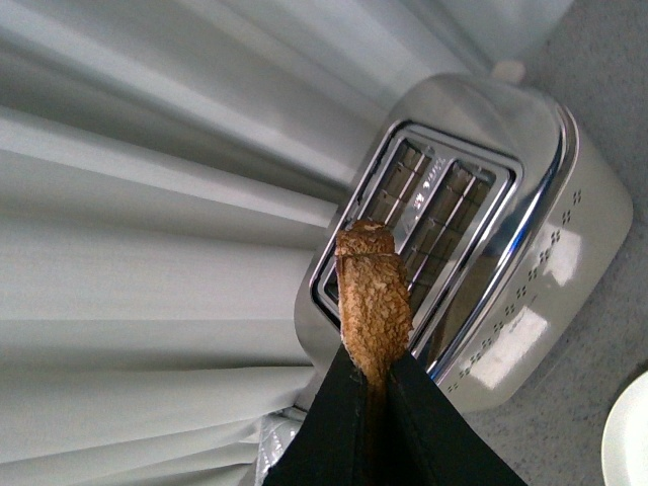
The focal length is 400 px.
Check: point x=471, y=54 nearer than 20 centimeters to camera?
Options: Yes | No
No
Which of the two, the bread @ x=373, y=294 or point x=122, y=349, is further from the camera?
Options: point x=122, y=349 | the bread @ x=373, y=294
point x=122, y=349
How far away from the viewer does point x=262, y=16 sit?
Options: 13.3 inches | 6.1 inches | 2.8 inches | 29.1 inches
13.3 inches
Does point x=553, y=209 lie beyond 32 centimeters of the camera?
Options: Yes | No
No
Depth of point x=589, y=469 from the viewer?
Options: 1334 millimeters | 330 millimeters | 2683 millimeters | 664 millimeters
330 millimeters
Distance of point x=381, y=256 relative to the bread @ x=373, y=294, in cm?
1.0 centimeters.
